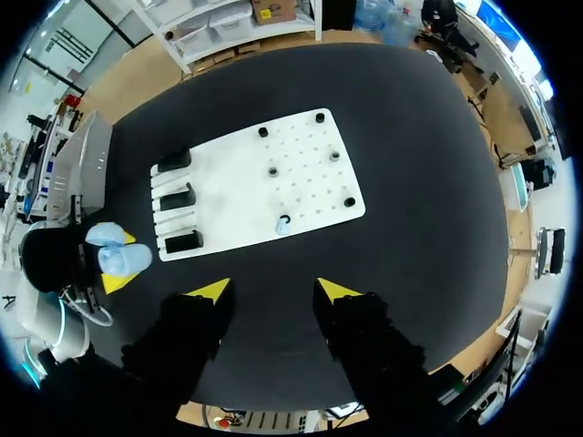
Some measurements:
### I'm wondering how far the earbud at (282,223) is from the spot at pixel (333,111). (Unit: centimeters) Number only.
17.6

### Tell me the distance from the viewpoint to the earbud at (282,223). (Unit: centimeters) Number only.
21.9

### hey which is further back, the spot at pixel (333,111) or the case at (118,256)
spot at pixel (333,111)

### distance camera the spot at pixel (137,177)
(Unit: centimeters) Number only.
27.9

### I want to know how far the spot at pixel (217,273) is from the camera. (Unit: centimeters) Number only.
24.1

